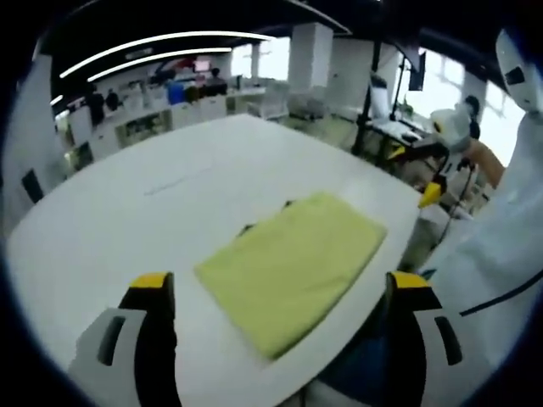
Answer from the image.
distance camera to point (165, 201) (centimeters): 41.2
spatial distance the yellow-green garment at (293, 267) to the white table at (153, 212) (centimeters): 36.2
the white table at (153, 212) distance to camera (centimeters): 37.6
the yellow-green garment at (293, 267) z distance from camera (centimeters): 29.9
depth of point (213, 90) (centimeters): 209.7
